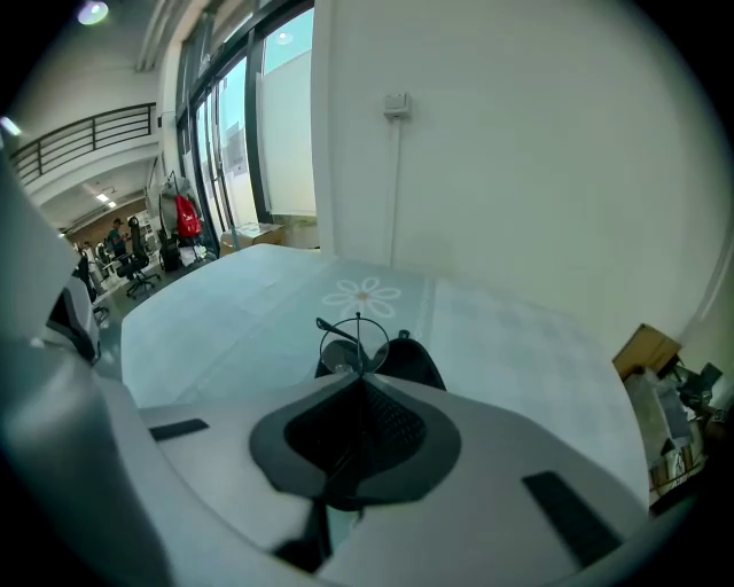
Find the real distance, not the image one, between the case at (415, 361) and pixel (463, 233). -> 52.7cm
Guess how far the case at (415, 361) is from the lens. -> 19.0cm
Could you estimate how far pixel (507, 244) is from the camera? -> 47.6cm
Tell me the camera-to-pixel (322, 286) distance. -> 38.3cm
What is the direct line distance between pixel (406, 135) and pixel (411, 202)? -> 23.2cm
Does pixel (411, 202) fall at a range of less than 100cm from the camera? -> Yes
